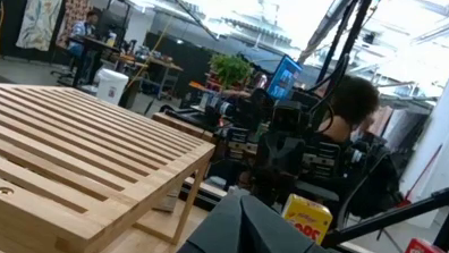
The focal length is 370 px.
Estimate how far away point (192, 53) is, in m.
5.428
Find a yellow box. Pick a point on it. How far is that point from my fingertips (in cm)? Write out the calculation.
Where the fingertips would meet: at (243, 213), depth ≈ 11.0 cm
Yellow box: at (306, 214), depth ≈ 60.7 cm
Forward = object depth - fingertip depth = 60.7 - 11.0 = 49.7 cm
Right of the fingertips ≈ 15.0 cm
Down from the fingertips ≈ 8.9 cm
Straight-line distance = √(forward² + right² + down²) = √(49.7² + 15.0² + 8.9²) = 52.7 cm
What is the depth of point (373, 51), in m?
5.225
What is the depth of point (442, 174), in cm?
454.3
